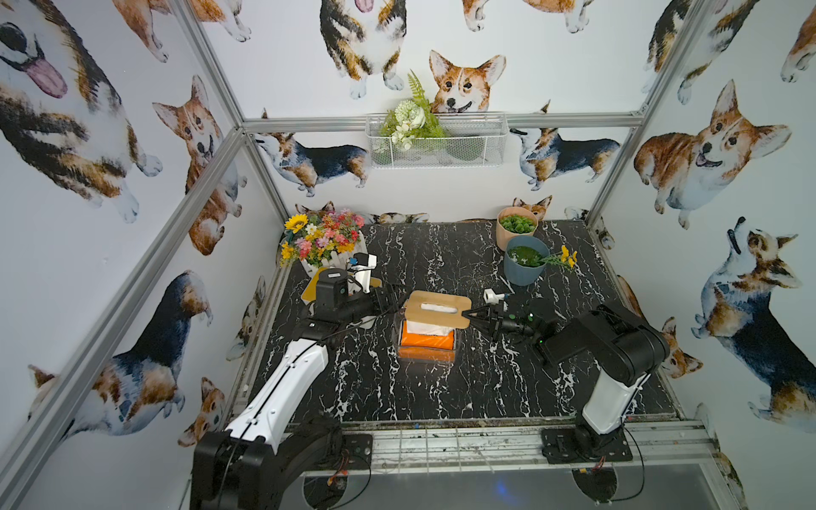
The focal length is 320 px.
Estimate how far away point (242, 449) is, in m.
0.418
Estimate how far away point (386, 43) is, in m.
0.803
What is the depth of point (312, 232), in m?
0.965
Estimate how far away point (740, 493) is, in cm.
69.0
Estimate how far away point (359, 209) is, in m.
1.205
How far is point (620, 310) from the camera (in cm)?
56.5
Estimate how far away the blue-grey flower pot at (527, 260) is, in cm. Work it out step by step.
Opposite edges: (527, 236), (527, 285)
Actual size ~ 15.8 cm
Size in pixels = 285 - 236 = 49 px
Depth = focal length * actual size / size in pixels = 320 * 15.8 / 49 = 103.2 cm
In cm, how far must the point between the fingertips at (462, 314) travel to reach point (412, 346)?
16.3
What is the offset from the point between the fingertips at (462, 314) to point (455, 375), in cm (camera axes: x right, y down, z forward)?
-1.5, 17.7, 3.9
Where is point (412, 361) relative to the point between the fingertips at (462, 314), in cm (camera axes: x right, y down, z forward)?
-13.6, 14.5, 6.3
